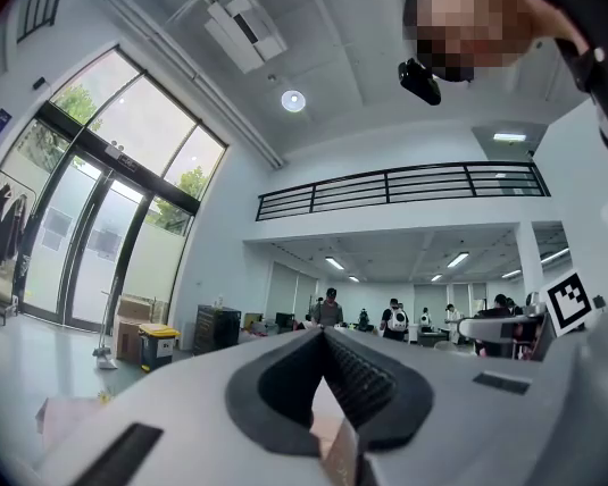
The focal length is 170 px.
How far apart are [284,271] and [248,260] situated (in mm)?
1687

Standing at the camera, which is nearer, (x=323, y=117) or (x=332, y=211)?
(x=332, y=211)

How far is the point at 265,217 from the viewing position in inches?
169.49

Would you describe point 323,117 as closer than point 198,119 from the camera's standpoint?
No

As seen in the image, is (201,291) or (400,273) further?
(400,273)

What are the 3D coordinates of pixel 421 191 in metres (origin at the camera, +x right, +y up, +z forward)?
(2.036, 0.919, 2.542)

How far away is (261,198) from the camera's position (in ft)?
14.760

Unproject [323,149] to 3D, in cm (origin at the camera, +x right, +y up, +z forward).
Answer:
(48.1, 248.6, 417.5)

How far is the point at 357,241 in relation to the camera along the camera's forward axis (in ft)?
12.175

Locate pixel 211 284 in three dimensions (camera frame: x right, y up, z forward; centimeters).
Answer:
(-190.1, -84.8, 329.3)

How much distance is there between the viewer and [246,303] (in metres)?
4.014

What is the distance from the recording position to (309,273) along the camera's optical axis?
6.839 meters

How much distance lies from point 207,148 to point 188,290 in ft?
10.398

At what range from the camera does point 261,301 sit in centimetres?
449.0

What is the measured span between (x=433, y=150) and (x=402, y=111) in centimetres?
145.6

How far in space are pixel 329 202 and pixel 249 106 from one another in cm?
357.7

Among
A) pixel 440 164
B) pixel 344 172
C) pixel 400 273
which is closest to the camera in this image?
pixel 440 164

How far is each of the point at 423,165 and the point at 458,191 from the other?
0.809m

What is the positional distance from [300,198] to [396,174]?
2122 mm

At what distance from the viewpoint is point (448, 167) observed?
2402 millimetres

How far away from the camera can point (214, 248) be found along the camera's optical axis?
11.165 feet

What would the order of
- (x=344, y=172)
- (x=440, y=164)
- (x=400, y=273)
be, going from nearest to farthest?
(x=440, y=164)
(x=344, y=172)
(x=400, y=273)

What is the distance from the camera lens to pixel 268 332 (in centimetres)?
383.9
